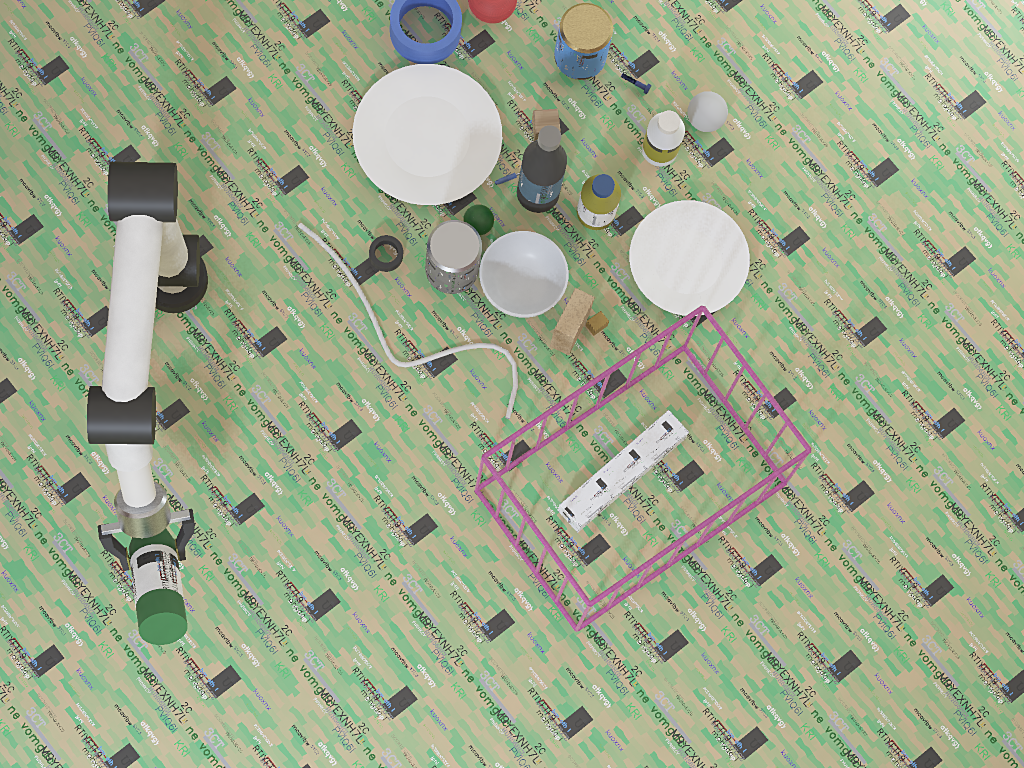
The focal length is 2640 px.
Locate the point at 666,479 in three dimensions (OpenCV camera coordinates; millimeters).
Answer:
(210, 130, 3583)

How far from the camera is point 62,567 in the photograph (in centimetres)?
350.5

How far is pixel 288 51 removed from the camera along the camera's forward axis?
12.156 ft

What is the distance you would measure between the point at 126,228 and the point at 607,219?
2.642ft

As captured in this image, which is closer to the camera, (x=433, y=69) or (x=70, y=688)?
(x=70, y=688)

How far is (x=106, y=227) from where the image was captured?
11.896 feet

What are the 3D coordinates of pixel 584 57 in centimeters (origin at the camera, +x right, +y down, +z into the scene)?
(10.0, -45.0, 363.2)

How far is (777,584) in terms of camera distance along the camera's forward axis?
3.556 m

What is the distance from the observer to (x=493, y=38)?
3.728m

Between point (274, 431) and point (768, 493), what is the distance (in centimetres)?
67.5

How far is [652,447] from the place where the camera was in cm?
355.2

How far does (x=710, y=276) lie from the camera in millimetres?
3654

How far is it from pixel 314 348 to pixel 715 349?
550mm

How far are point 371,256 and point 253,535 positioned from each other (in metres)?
0.417

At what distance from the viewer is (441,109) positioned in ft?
12.115
